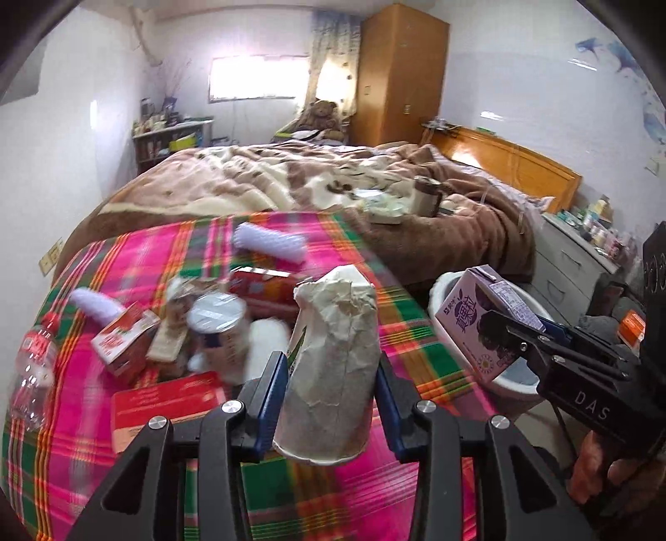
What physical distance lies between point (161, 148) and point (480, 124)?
268.9cm

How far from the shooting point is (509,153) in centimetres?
110.3

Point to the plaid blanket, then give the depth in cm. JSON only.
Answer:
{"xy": [366, 491], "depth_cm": 14.4}

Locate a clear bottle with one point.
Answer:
(33,366)

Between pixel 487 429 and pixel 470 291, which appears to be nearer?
pixel 487 429

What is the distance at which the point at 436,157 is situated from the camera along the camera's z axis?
137.1 centimetres

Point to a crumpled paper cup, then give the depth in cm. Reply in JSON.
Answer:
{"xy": [329, 366], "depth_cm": 9.7}

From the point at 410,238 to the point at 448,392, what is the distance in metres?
0.511

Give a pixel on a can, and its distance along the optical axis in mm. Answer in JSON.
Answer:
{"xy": [220, 328], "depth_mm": 184}

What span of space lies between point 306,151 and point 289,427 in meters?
1.514

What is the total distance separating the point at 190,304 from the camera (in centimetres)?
20.1

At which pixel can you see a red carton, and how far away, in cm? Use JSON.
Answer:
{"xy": [125, 345], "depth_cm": 17.6}

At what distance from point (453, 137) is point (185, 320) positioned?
2.073 metres

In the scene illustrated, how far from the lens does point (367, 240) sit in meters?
0.625

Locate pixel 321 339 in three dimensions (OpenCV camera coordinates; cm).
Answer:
(-0.3, 1.8, 9.9)

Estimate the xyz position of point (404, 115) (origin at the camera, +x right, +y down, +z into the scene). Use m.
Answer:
(0.615, -1.463, 1.689)

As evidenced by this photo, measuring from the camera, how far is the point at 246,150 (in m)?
1.166

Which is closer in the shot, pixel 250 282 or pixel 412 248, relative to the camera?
pixel 250 282

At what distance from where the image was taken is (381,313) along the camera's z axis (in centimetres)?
29.6

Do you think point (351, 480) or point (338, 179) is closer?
point (351, 480)

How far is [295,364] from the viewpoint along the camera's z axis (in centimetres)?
10.4

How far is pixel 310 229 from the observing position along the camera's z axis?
0.438m
